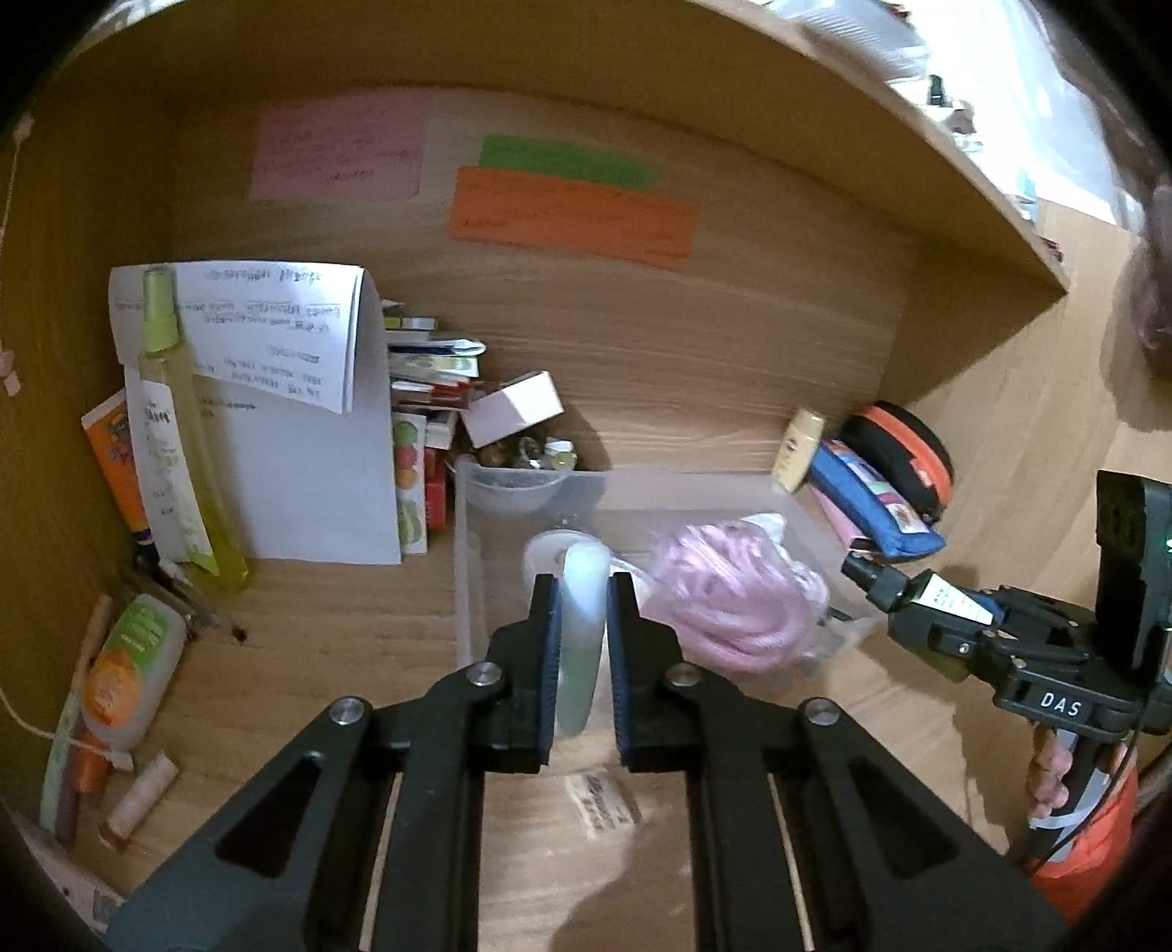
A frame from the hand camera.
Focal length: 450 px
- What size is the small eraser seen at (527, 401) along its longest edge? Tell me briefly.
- 72 mm.
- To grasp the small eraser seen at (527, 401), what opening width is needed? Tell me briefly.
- Maybe 35 mm.
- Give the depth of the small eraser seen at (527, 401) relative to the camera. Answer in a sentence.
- The small eraser seen at (527, 401) sits about 326 mm away.
